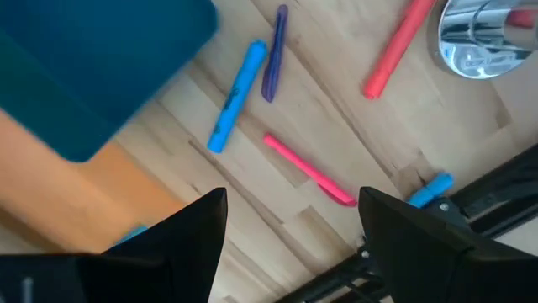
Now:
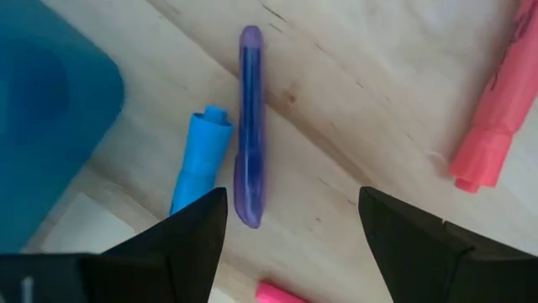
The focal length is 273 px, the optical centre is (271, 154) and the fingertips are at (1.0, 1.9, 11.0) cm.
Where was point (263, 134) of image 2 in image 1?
[281, 57]
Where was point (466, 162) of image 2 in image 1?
[369, 85]
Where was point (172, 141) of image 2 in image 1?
[236, 54]
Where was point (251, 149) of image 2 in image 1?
[275, 62]
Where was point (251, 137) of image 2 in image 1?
[276, 57]
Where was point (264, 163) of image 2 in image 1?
[279, 71]
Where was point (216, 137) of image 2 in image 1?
[261, 53]
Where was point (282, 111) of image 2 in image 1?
[291, 47]
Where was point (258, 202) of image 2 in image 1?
[273, 90]
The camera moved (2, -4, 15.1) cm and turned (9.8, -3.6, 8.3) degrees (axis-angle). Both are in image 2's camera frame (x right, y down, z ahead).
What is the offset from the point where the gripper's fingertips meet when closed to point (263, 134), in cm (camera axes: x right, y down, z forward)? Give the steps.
In image 1: (281, 57)
Lens distortion: small
Corrected for the turn = (281, 57) rotated by (-9.8, 3.6, -8.3) degrees = (287, 105)
Shift in y = 105 - 134 = -29 px
Pixels from centre = 105 - 154 = -49 px
Depth = (focal length * move down - pixels from centre * move ahead) / shift = (273 * (-4) - (-49) * 15.1) / (-29) = (-1092 - (-739.9)) / (-29) = -352.1 / (-29) = 12.1 cm
Right of the camera = (x - centre x) * depth / focal length = (263 - 271) * 12.1 / 273 = -0.4 cm
Down from the camera = (y - centre y) * depth / focal length = (134 - 154) * 12.1 / 273 = -0.9 cm
Offset = (right, down, depth) - fingertips = (-0.4, -0.9, 12.1) - (1.0, 1.9, 11.0) = (-1.4, -2.8, 1.1) cm
Between the fingers? no
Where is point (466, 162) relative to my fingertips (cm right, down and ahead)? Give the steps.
In image 1: (369, 85)
Lens distortion: small
Corrected for the turn = (369, 85) rotated by (-9.8, 3.6, -8.3) degrees = (378, 118)
Shift in x = 378 - 466 = -88 px
Pixels from centre = 378 - 271 = 107 px
Depth = (focal length * move right - pixels from centre * move ahead) / shift = (273 * 2 - 107 * 15.1) / (-88) = (546 - 1615.7) / (-88) = -1069.7 / (-88) = 12.2 cm
Right of the camera ~ 8.9 cm
Down from the camera ~ 0.4 cm
Offset = (right, down, depth) - fingertips = (8.9, 0.4, 12.2) - (1.0, 1.9, 11.0) = (7.9, -1.5, 1.2) cm
Between the fingers? no
